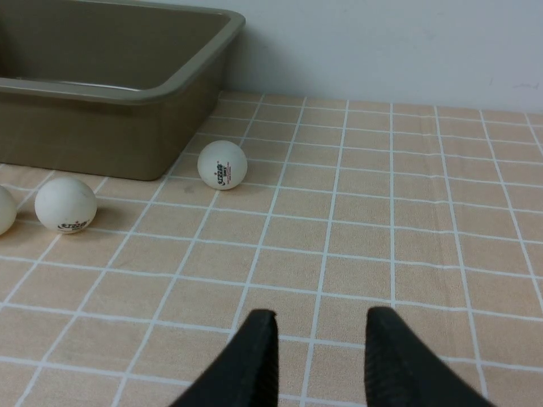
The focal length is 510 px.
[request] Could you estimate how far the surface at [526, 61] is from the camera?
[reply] 0.521 metres
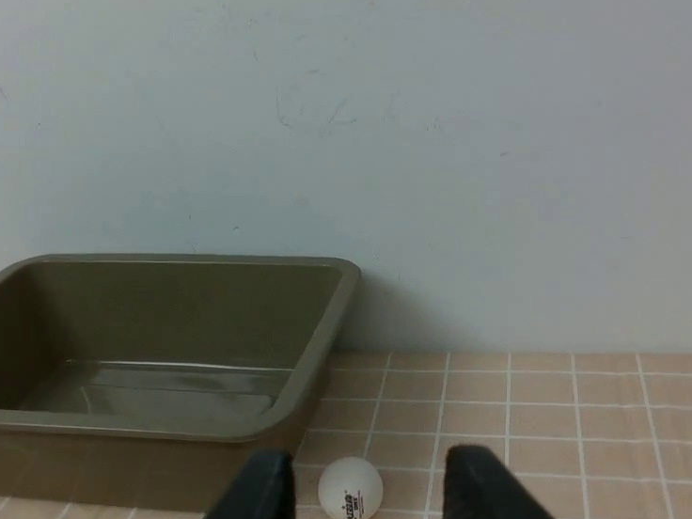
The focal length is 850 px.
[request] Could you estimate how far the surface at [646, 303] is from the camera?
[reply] 0.647 metres
